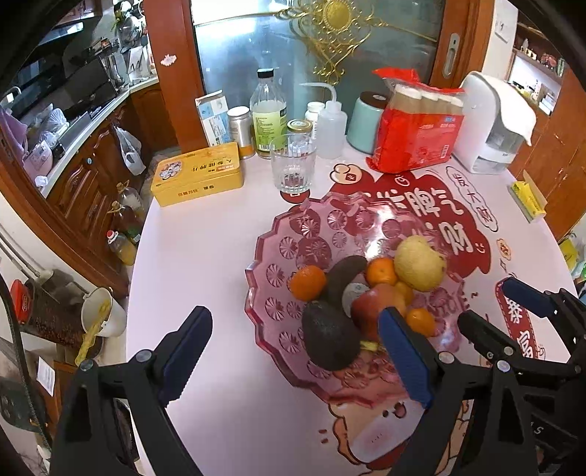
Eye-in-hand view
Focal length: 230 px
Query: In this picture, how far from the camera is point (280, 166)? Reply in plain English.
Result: That's 37.9 cm.
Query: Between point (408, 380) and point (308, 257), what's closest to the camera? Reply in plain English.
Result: That's point (408, 380).
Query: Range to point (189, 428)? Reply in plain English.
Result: Its depth is about 19.2 cm.
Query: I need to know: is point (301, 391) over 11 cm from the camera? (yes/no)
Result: Yes.
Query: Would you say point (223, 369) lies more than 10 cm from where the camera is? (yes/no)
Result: Yes.
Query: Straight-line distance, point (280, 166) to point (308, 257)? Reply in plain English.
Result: Somewhere around 16.8 cm.
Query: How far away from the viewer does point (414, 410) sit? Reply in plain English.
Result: Approximately 20.4 cm.
